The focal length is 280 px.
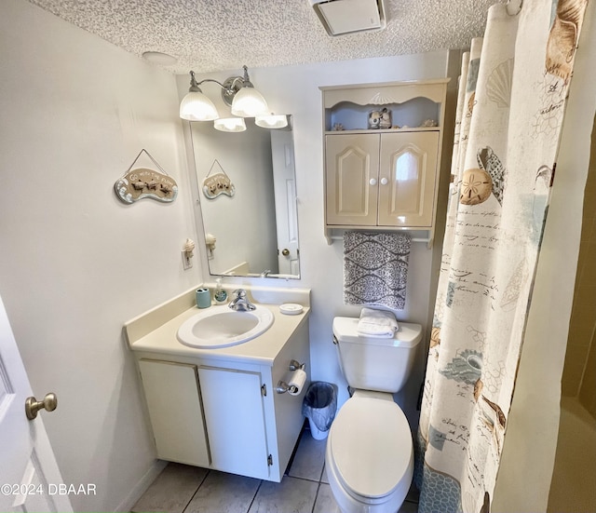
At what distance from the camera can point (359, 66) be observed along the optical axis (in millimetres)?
1363

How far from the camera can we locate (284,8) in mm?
961

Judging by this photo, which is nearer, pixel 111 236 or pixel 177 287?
pixel 111 236

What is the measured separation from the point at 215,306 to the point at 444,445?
1306 mm

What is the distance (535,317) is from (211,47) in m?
1.48

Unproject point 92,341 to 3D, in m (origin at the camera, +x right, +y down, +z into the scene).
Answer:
(-0.84, 0.35, 1.14)

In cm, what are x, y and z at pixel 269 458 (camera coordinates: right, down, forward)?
(-13, 95, 131)

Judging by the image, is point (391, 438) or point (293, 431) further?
point (293, 431)

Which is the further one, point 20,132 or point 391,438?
point 391,438

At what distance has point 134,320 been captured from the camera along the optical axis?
4.32ft

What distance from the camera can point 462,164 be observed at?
3.16 ft

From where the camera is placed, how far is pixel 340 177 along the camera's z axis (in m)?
1.39

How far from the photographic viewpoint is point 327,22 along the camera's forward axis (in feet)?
3.33

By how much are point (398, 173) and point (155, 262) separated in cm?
129

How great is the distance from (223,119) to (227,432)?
5.32ft

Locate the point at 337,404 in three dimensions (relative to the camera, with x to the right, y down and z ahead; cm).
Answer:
(26, 97, 182)

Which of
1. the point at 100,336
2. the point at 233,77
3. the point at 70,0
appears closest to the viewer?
the point at 70,0

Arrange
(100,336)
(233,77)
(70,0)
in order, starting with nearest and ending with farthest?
1. (70,0)
2. (100,336)
3. (233,77)

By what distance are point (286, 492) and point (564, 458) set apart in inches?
54.8

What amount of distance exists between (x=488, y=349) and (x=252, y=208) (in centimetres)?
130

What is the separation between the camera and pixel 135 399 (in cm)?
136

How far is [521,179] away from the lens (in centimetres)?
66

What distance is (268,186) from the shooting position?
1594mm
